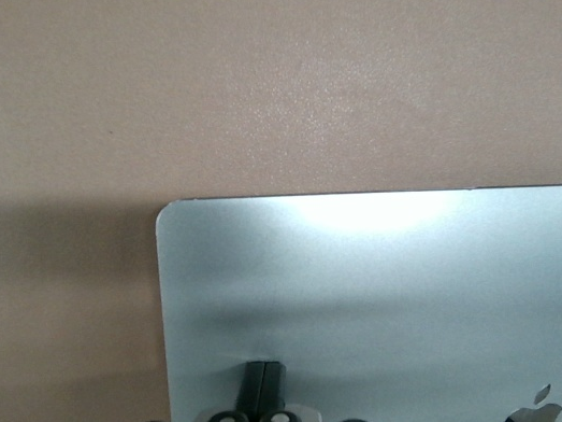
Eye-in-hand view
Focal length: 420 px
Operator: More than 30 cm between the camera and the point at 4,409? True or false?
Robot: false
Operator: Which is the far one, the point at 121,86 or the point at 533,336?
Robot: the point at 533,336
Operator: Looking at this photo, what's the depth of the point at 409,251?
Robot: 16.6 cm
